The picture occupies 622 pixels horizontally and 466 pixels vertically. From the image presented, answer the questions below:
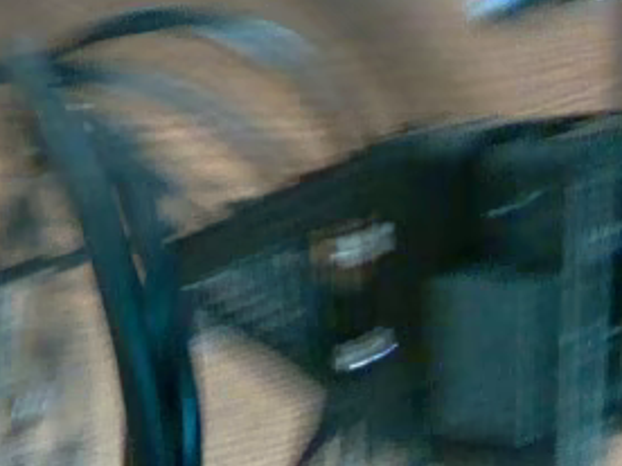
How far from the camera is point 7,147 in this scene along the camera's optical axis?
12.42 inches

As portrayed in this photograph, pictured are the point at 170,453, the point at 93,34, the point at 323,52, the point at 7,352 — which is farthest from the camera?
the point at 323,52

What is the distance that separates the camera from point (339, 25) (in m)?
0.45

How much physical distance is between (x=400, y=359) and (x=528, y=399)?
0.03 m

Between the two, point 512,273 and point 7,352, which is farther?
point 7,352

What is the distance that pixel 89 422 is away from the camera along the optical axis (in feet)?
1.07

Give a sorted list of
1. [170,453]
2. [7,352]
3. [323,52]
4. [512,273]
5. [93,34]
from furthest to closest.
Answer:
1. [323,52]
2. [93,34]
3. [7,352]
4. [512,273]
5. [170,453]

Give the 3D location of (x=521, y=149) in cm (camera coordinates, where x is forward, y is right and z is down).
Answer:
(13.4, 3.4, -1.4)

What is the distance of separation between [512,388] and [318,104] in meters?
0.32

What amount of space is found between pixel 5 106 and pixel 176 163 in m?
0.09

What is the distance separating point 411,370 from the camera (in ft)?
0.47

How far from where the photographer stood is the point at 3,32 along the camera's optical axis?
32.0 cm

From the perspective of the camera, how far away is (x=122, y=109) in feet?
1.16

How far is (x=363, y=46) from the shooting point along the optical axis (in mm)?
459

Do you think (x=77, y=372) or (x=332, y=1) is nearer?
(x=77, y=372)

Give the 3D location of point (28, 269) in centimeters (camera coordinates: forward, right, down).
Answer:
(31.5, -12.7, 1.6)

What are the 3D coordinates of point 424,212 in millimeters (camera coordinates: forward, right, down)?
(139, 20, -3)

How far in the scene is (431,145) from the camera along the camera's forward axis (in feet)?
0.45

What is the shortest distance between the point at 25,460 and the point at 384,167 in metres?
0.24

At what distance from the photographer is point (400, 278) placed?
0.14m

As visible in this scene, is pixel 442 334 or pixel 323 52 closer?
pixel 442 334

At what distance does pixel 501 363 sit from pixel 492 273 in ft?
0.05
